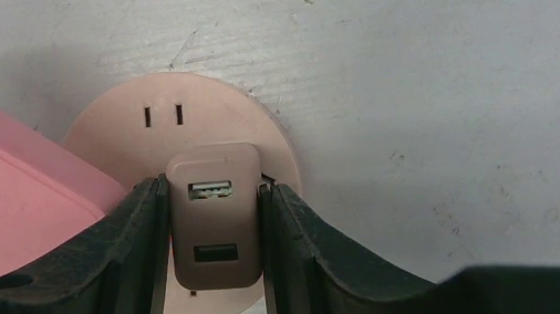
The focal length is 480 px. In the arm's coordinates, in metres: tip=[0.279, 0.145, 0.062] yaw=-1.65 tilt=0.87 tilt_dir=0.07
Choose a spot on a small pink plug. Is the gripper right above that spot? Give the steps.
Small pink plug: pixel (213, 243)
Where the gripper would land: (214, 189)
Error right in the image ≈ 0.002 m
Error up in the image ≈ -0.014 m
Image right, in the arm's axes = (cos(yaw), sin(yaw)) = (cos(-1.65), sin(-1.65)) = (-0.079, -0.997)
Image up, in the arm's axes = (-sin(yaw), cos(yaw)) = (0.997, -0.079)
Move = error right · image right + error up · image up = 0.002 · (-0.079, -0.997) + (-0.014) · (0.997, -0.079) = (-0.014, -0.001) m
Goal = tip + move = (0.279, 0.145) + (-0.014, -0.001) = (0.265, 0.144) m
Length of the move = √((-0.014)² + (-0.001)²) = 0.014 m
Lined up (within 0.02 m)? 0.014 < 0.02, so yes
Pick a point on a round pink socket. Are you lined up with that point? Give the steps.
Round pink socket: pixel (228, 103)
Where the gripper would land: (214, 189)
Error right in the image ≈ 0.000 m
Error up in the image ≈ 0.028 m
Image right, in the arm's axes = (cos(yaw), sin(yaw)) = (cos(-1.65), sin(-1.65)) = (-0.079, -0.997)
Image up, in the arm's axes = (-sin(yaw), cos(yaw)) = (0.997, -0.079)
Move = error right · image right + error up · image up = 0.000 · (-0.079, -0.997) + 0.028 · (0.997, -0.079) = (0.028, -0.002) m
Goal = tip + move = (0.279, 0.145) + (0.028, -0.002) = (0.307, 0.143) m
Length of the move = √(0.028² + (-0.002)²) = 0.028 m
Lined up (within 0.02 m)? 0.028 ≥ 0.02, so no
